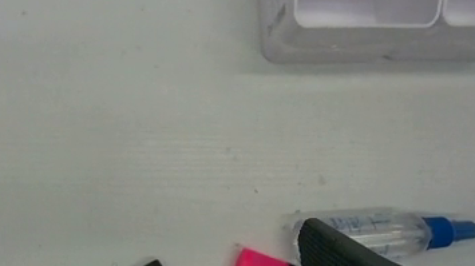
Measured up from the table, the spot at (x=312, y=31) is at 6.4 cm.
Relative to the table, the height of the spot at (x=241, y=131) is 0.0 cm.
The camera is 36.3 cm above the table.
